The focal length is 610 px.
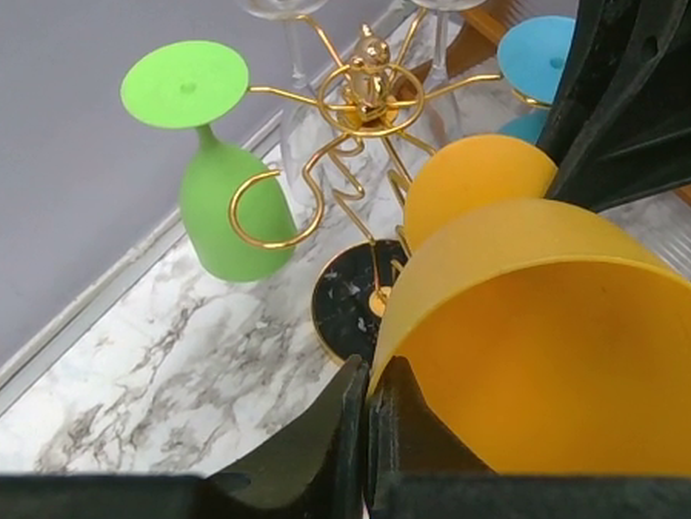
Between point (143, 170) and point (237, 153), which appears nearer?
point (237, 153)

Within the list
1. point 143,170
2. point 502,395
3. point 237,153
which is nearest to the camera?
point 502,395

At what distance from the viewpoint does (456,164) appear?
0.258 m

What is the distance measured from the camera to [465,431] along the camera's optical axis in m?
0.182

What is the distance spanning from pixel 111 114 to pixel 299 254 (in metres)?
0.227

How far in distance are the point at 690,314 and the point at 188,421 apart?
0.525 meters

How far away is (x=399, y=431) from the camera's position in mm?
92

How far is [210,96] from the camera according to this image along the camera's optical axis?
0.372 metres

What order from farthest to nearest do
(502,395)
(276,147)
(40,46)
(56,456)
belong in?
1. (276,147)
2. (56,456)
3. (40,46)
4. (502,395)

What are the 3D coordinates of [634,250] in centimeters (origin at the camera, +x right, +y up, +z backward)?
(5.9, 0.2, -11.8)

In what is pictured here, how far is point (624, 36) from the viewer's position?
0.240 meters

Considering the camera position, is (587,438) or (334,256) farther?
(334,256)

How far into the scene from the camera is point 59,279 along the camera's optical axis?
0.643m

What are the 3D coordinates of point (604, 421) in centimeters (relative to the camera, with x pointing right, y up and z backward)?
(7.5, -4.7, -16.5)

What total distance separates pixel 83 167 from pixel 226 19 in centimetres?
21.1

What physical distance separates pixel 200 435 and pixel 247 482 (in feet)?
1.770

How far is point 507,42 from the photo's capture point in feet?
1.242

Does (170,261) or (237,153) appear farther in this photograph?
(170,261)

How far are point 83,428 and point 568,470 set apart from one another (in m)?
0.538

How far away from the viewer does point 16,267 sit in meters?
0.595

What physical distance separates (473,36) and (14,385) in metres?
0.653

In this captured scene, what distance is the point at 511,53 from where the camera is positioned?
0.374 m

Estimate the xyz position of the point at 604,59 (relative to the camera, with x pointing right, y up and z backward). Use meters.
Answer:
(0.107, 0.083, -0.243)
